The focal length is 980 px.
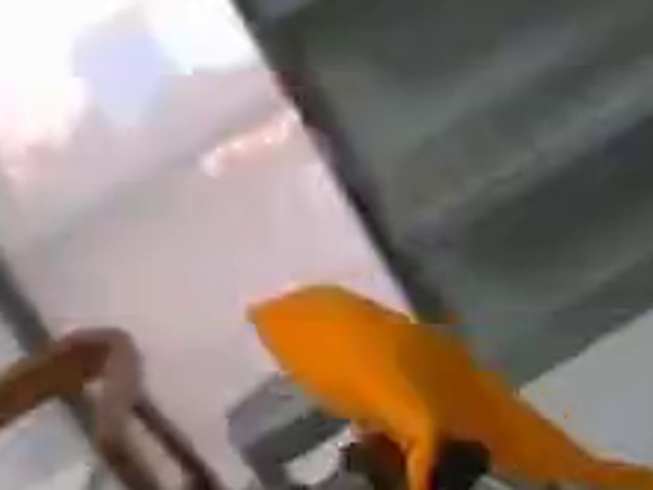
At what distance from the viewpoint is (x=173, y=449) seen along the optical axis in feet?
5.26

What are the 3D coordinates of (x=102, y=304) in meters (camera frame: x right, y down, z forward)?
(-0.439, 0.116, 1.947)

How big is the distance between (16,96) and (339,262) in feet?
2.25

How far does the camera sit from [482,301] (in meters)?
1.71

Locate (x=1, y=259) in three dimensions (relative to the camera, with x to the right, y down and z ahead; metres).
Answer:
(-0.627, 0.028, 1.914)

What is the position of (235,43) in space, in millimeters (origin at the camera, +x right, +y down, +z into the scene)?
(-166, -374, 1809)

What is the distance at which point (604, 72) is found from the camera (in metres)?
1.46

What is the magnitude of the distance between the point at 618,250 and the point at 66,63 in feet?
3.48

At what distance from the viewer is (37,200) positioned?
1.89 m

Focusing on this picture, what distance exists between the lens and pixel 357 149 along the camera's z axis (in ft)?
5.44

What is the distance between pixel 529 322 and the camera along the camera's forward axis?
1.73 metres

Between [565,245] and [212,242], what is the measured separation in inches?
26.58

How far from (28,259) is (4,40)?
1.379ft

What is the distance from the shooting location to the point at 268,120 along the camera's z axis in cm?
184.8

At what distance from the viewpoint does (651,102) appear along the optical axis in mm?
1296

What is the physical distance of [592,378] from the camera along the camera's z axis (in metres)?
0.60

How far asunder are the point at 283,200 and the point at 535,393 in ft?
4.27
